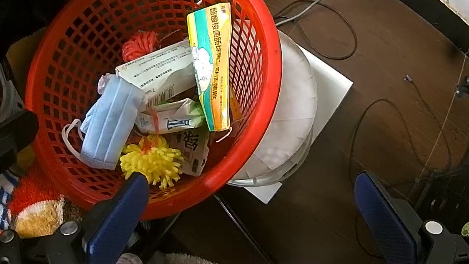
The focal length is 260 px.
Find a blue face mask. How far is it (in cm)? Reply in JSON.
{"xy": [112, 123], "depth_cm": 16.9}
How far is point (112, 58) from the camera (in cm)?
25.0
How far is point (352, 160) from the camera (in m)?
0.690
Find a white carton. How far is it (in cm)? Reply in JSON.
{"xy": [160, 68], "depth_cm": 21.5}
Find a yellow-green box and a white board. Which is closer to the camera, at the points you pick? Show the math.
Yellow-green box: at (212, 68), depth ≈ 20.5 cm
White board: at (333, 85), depth ≈ 59.6 cm
Compare the depths: 20.5 < 59.6
Closer to the camera: yellow-green box
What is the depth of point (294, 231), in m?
0.655
